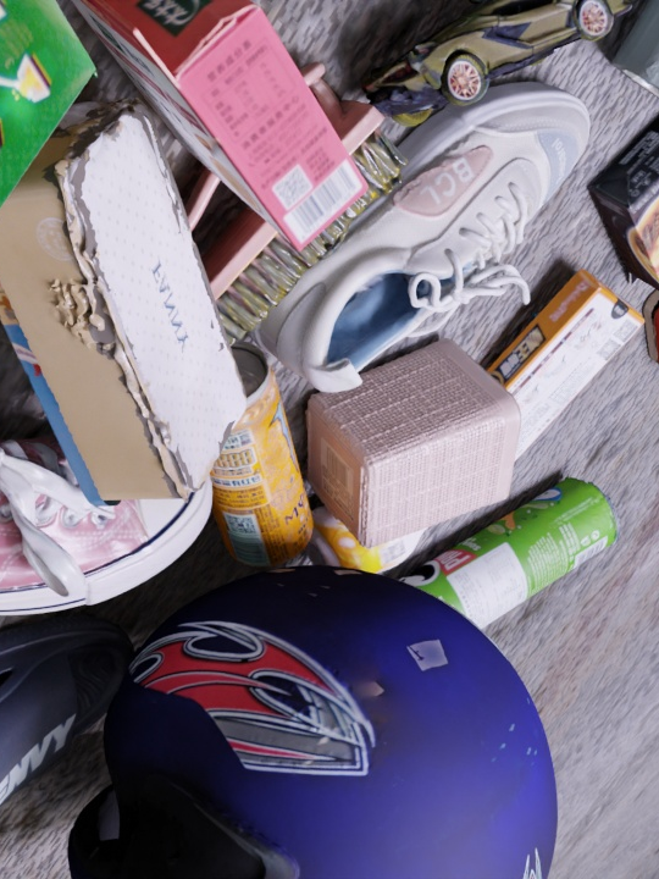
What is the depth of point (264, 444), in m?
0.627
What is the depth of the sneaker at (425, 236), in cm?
62.7
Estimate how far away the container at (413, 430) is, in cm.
72.3
